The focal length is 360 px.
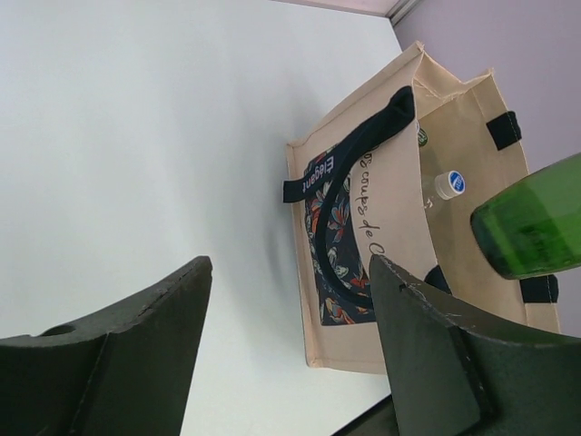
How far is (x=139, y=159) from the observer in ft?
1.46

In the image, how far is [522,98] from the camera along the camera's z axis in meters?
0.69

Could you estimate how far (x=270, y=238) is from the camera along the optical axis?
1.667 feet

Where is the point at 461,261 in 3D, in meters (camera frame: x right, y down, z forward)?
(0.215, 0.052, 0.453)

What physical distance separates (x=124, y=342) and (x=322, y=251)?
323mm

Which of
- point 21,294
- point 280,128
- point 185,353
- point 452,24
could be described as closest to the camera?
point 185,353

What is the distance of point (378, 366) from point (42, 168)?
0.43 meters

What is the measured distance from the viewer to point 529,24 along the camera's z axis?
0.66 metres

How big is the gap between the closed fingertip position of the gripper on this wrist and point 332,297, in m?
0.31

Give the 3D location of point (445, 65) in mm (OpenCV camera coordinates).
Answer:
(343, -350, 796)

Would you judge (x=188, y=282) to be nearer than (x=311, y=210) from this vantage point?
Yes

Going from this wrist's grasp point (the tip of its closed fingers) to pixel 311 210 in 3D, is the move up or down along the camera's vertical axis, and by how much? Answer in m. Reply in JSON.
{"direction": "up", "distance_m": 0.032}

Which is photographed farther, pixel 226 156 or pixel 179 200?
pixel 226 156

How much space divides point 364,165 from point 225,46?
0.34 meters

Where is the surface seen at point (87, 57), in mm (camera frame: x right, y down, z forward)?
(-263, -208, 448)

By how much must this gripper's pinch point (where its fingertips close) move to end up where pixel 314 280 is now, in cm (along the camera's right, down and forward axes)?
(3.0, 6.4, 33.6)

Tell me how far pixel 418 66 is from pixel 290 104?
10.29 inches

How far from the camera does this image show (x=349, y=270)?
40.0 cm

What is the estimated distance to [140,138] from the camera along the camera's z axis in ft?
1.49

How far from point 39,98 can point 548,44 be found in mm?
817

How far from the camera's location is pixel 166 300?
0.322 feet

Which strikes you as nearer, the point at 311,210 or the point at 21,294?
the point at 21,294

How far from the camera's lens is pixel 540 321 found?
372 millimetres

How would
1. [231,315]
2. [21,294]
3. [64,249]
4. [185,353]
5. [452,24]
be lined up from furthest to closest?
[452,24] → [231,315] → [64,249] → [21,294] → [185,353]

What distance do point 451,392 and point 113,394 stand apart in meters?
0.07

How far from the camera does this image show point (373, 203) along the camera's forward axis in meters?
0.36

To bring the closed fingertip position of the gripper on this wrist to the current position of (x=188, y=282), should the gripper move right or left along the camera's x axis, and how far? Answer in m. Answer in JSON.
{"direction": "left", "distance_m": 0.033}
